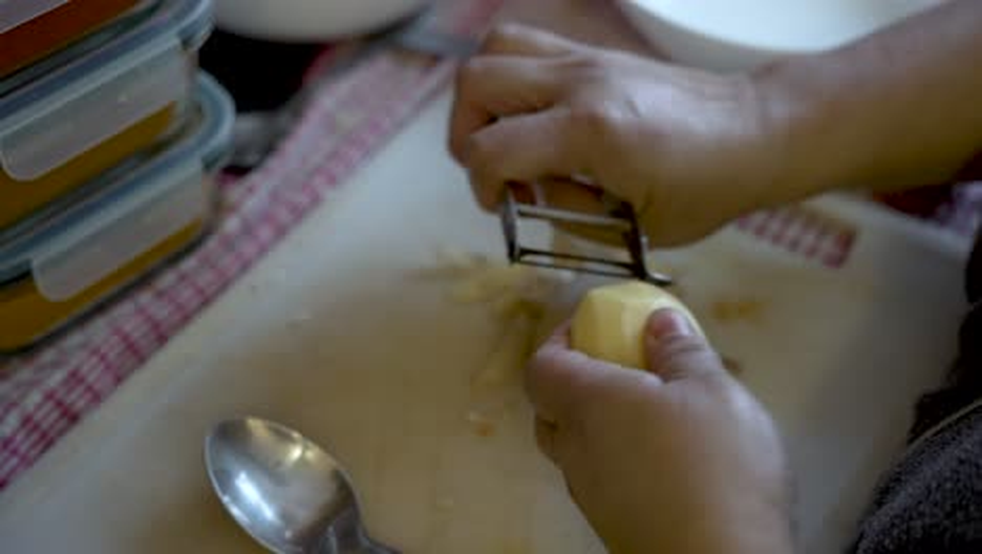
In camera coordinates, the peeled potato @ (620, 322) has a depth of 0.601m.
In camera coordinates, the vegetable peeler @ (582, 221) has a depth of 0.630m.
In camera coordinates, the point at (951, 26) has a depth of 0.675m.
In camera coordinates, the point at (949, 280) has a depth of 0.732m.
